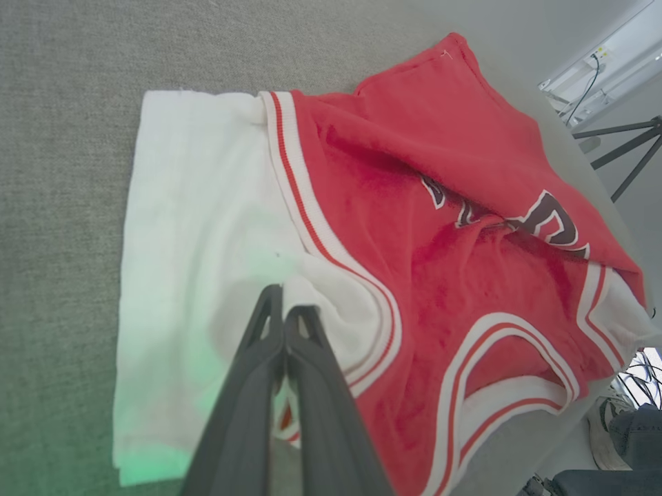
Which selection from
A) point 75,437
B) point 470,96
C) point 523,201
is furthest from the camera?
point 470,96

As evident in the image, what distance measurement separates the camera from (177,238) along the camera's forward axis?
108 mm

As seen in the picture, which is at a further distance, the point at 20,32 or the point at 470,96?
the point at 470,96

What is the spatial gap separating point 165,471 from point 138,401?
21 mm

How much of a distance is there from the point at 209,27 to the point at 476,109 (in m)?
0.22

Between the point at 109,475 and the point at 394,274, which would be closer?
the point at 109,475

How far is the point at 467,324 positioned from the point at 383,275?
61 mm

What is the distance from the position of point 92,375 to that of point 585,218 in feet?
1.00

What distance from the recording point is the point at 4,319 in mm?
82

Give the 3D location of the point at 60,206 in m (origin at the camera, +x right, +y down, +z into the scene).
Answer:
(-0.086, -0.013, 0.097)

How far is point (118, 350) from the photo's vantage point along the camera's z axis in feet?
0.32

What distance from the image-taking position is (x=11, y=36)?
0.11 meters

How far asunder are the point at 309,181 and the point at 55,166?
0.300 feet

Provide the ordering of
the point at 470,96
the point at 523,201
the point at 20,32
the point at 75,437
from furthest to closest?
the point at 470,96 > the point at 523,201 > the point at 20,32 > the point at 75,437

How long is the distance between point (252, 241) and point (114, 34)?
4.39 inches

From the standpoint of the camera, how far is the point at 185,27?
6.12 inches

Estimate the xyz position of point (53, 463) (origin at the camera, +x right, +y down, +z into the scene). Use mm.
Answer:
(-74, 58, 82)

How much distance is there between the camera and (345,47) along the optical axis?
0.23m

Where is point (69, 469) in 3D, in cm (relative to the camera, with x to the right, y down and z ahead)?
(-7.1, 6.1, 8.3)

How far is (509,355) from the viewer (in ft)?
0.63

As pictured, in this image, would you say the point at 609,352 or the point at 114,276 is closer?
the point at 114,276

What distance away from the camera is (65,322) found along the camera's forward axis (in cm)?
9.1

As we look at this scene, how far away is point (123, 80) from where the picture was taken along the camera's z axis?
0.12 m
